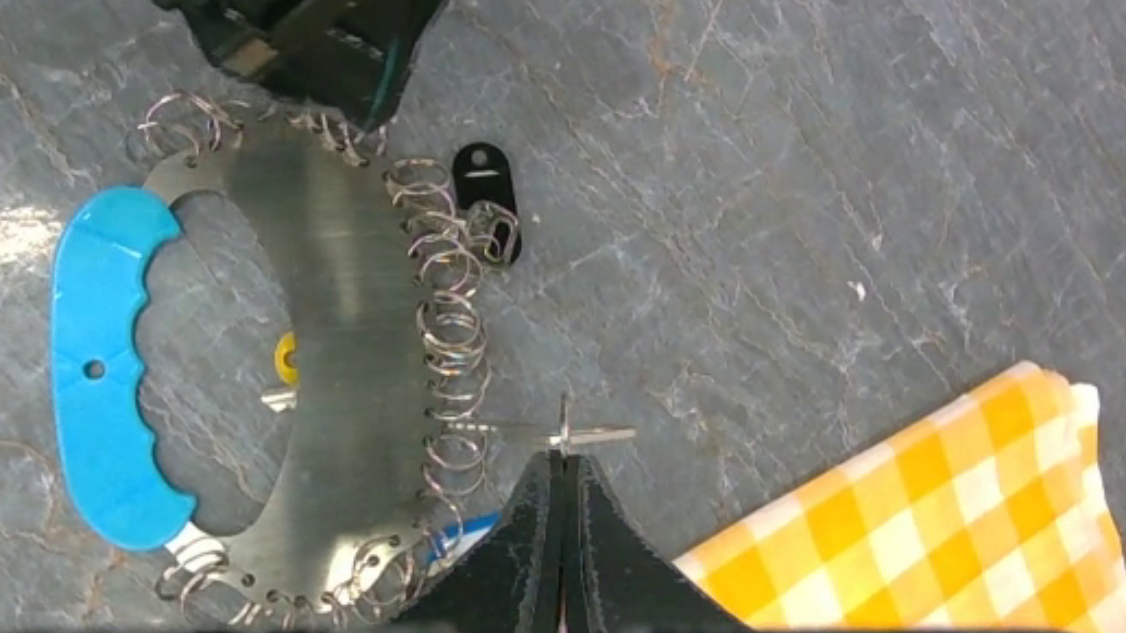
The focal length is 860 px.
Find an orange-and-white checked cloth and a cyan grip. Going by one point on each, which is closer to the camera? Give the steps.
Orange-and-white checked cloth: at (969, 520), depth ≈ 39.0 cm
Cyan grip: at (127, 503), depth ≈ 26.9 cm
Depths: 26.9 < 39.0
Closer: cyan grip
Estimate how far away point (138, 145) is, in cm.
27.9
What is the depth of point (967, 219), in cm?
41.1
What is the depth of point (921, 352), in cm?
39.5
